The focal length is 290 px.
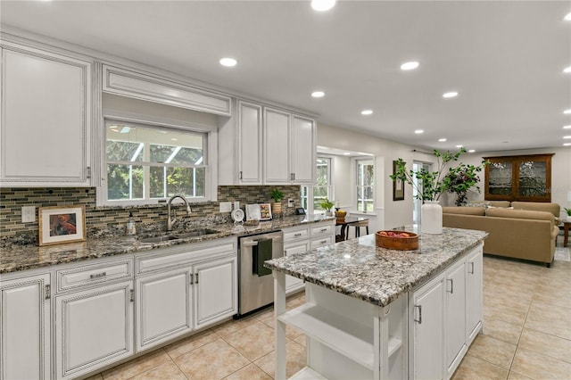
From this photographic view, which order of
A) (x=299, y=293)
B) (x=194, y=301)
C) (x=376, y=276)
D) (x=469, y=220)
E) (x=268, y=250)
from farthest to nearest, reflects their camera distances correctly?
(x=469, y=220) → (x=299, y=293) → (x=268, y=250) → (x=194, y=301) → (x=376, y=276)

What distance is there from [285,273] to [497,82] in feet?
9.51

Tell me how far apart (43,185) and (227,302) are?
1.76 meters

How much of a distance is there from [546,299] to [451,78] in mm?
2835

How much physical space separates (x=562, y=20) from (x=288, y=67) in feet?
6.09

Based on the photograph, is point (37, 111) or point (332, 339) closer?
point (332, 339)

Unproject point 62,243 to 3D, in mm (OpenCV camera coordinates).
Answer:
(-1734, 414, 2262)

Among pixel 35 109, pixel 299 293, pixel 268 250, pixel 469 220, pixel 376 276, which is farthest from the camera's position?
pixel 469 220

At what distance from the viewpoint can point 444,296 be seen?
5.92 feet

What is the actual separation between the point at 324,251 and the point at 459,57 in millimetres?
1902

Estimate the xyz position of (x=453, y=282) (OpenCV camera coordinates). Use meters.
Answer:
(1.12, 0.61, 1.93)

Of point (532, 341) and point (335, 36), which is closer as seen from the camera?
point (335, 36)

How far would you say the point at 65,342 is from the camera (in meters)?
1.89

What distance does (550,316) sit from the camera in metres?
2.99

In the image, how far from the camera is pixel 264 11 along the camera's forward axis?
1.74m

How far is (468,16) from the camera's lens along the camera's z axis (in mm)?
1767

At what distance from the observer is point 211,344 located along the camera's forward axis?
8.17 ft

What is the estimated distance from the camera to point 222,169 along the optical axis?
3.33m

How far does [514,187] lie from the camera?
27.2 ft

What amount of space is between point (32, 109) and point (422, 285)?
2737 millimetres

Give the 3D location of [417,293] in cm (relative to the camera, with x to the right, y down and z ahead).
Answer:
(69, 54, 151)

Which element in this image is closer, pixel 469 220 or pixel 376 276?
pixel 376 276

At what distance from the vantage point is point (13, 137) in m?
1.94
